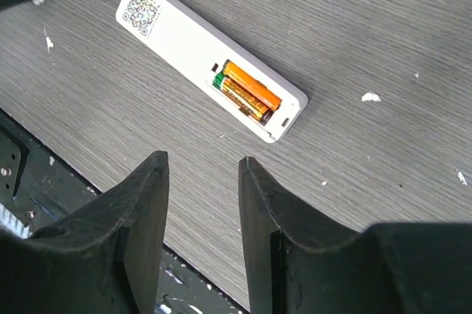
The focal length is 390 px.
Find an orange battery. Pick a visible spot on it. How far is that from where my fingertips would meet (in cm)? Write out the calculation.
Where the fingertips would meet: at (202, 163), depth ≈ 14.9 cm
Orange battery: at (235, 73), depth ≈ 24.8 cm
Ahead = object depth − fingertip depth = 24.8 − 14.9 = 9.9 cm
Right of the fingertips ≈ 1.9 cm
Down from the fingertips ≈ -4.6 cm
Distance = √(ahead² + right² + down²) = √(9.9² + 1.9² + (-4.6)²) = 11.1 cm
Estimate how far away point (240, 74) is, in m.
0.247
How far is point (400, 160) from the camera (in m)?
0.228
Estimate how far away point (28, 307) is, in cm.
4.2
